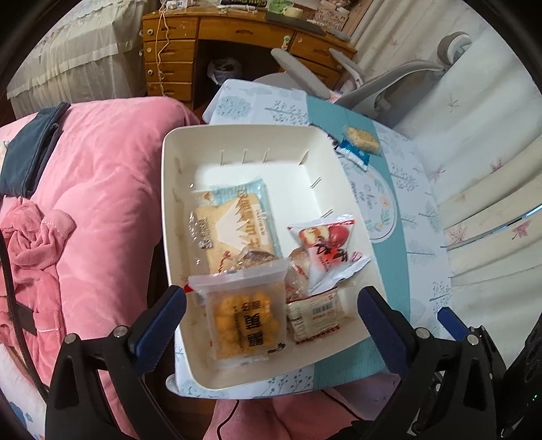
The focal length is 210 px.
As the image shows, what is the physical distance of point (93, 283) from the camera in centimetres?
31.6

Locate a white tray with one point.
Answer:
(176, 202)

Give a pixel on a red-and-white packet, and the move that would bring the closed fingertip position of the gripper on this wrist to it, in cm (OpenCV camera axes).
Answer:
(329,249), offset (7.2, -1.0, 11.5)

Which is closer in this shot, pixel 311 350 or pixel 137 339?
pixel 137 339

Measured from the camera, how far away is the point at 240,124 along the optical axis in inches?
10.52

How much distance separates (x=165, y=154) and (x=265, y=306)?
21.3cm

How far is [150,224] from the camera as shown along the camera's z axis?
1.548 ft

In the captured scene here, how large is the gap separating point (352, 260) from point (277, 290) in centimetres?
11.1

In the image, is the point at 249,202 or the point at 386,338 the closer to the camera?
the point at 386,338

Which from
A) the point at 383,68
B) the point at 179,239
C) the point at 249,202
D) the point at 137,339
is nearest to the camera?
the point at 137,339

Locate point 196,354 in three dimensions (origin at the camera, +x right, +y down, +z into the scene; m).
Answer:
(-0.077, 0.132, 0.183)

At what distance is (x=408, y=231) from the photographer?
41.3 cm

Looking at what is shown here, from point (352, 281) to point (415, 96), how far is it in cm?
68.8

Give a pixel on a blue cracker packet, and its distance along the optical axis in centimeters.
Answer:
(237, 219), 28.3 centimeters

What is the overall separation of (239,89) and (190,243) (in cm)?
40.2

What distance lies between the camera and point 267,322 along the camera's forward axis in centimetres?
20.4

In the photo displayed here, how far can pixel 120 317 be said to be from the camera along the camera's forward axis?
341 millimetres

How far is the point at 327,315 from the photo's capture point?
0.793 feet

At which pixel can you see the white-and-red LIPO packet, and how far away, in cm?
(314, 315), 23.8 cm

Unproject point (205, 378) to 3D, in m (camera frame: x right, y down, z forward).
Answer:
(-0.065, 0.151, 0.165)

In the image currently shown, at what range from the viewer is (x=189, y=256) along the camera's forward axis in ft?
0.823
